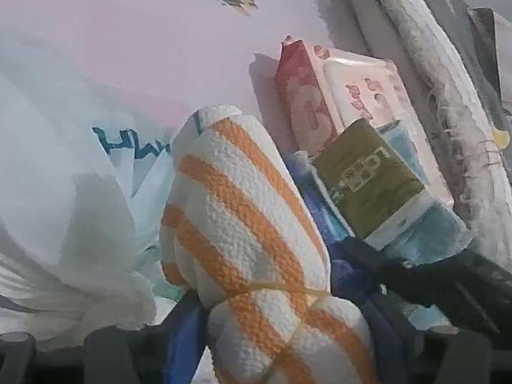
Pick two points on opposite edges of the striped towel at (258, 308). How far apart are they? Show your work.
Physical size ≈ 3.4 cm
Edges: (208, 334), (328, 273)
Apparent size = √((328 − 208)² + (334 − 273)²) = 135 px
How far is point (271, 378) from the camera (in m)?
0.120
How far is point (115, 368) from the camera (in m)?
0.086
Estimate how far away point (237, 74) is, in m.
0.450
